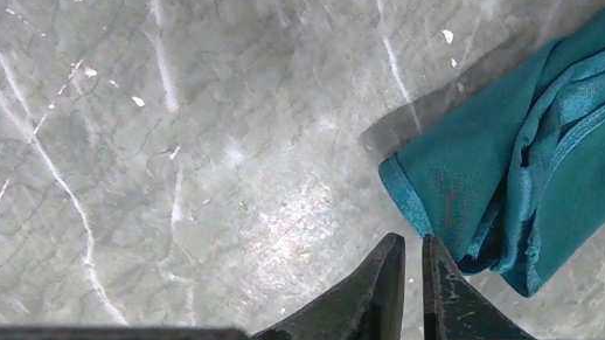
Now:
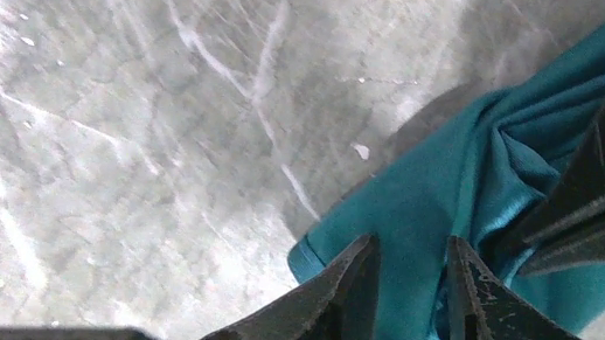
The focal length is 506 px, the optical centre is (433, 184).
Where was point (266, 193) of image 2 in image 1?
[367, 59]
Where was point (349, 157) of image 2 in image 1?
[437, 39]
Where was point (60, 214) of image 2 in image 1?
[201, 49]
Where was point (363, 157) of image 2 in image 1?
[448, 41]
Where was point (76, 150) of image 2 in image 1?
out of view
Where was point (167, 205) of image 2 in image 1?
[287, 56]
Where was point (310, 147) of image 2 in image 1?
[408, 25]
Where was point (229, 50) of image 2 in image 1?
out of view
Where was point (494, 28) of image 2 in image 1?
out of view
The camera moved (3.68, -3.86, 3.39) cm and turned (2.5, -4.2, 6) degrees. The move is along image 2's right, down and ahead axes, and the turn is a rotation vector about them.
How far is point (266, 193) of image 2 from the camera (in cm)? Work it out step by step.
In image 1: (367, 59)
Lens distortion: small
With the camera's turn undone = (367, 59) rotated by (-2.5, 4.2, -6) degrees = (394, 89)
Disparity in x = 394 - 266 = 128 px
Pixels from centre = 394 - 433 = -39 px
Depth = (focal length × move right - pixels from centre × move ahead) / disparity = (506 × 3.68 - (-39) × 3.39) / 128 = (1862.08 - (-132.21)) / 128 = 1994.29 / 128 = 15.6 cm
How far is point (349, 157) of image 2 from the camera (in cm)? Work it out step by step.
In image 1: (437, 39)
Lens distortion: small
With the camera's turn undone = (437, 39) rotated by (-2.5, 4.2, -6) degrees = (460, 61)
Disparity in x = 460 - 349 = 111 px
Pixels from centre = 460 - 433 = 27 px
Depth = (focal length × move right - pixels from centre × move ahead) / disparity = (506 × 3.68 - 27 × 3.39) / 111 = (1862.08 - 91.53) / 111 = 1770.55 / 111 = 16.0 cm
